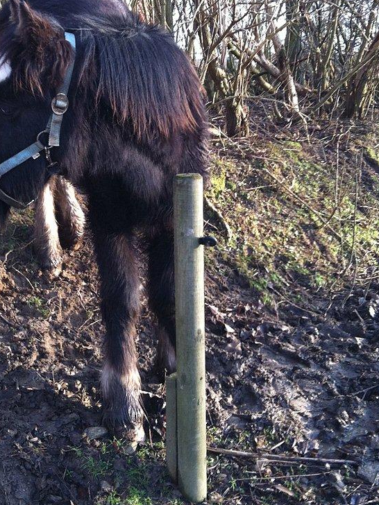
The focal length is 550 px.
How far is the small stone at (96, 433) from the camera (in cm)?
282.2
